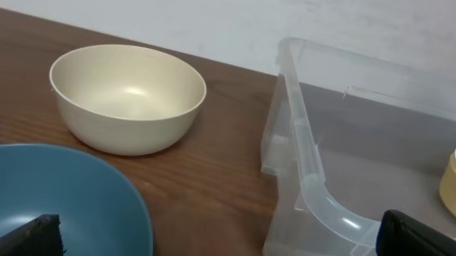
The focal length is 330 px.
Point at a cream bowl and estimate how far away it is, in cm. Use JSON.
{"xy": [131, 91], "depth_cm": 43.9}
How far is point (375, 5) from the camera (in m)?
0.531
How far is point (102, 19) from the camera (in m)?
0.594
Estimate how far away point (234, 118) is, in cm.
46.2
